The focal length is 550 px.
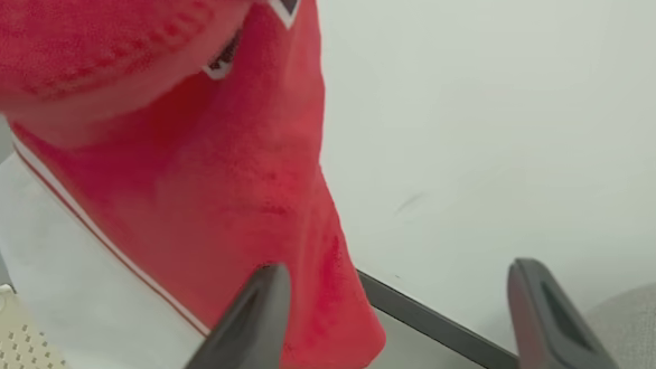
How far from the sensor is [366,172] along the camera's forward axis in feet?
2.138

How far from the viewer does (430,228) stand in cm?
64.1

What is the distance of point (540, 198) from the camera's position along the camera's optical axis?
0.552 metres

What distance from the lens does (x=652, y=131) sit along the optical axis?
18.62 inches

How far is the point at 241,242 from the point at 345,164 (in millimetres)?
536

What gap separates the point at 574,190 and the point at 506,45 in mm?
155

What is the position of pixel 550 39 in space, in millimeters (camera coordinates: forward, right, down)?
(487, 195, -125)

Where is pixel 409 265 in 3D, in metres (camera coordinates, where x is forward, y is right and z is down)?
(0.683, 0.105, 0.102)

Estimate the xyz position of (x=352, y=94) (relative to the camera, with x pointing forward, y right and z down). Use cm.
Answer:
(61.6, 2.9, -9.6)

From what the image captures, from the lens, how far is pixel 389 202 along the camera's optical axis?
65.4cm

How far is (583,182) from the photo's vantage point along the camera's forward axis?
0.523 m

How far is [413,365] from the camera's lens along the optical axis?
0.690 m

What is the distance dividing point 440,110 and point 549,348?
1.671ft

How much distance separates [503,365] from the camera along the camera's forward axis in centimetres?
67.1

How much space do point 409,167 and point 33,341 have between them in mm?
413

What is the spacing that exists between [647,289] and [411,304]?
1.095 ft

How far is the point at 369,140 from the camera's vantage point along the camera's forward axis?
0.630 meters
